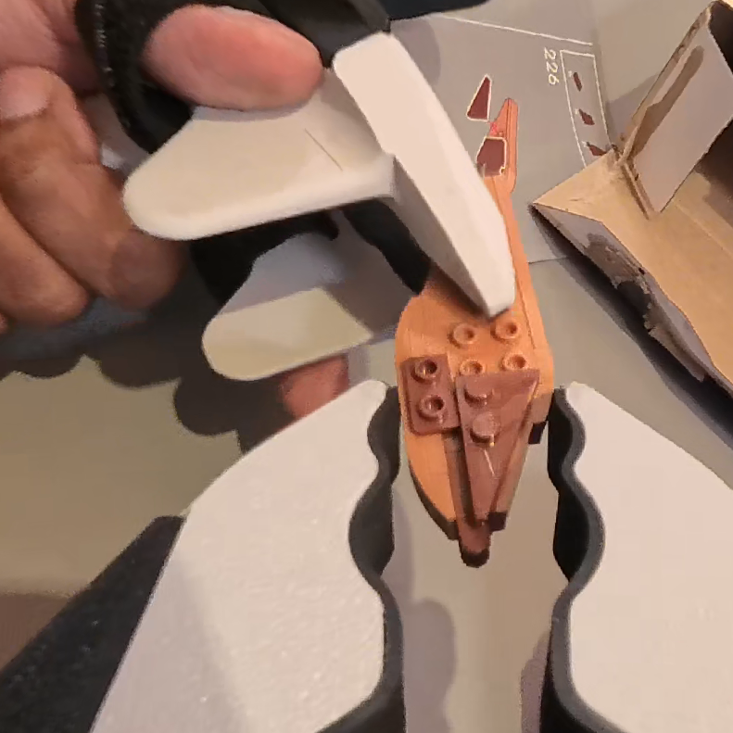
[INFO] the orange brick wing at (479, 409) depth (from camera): 128 millimetres.
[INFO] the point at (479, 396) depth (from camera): 127 millimetres.
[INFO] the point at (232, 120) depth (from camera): 156 millimetres.
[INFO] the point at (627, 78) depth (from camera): 379 millimetres.
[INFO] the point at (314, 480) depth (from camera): 102 millimetres.
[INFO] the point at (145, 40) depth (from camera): 150 millimetres.
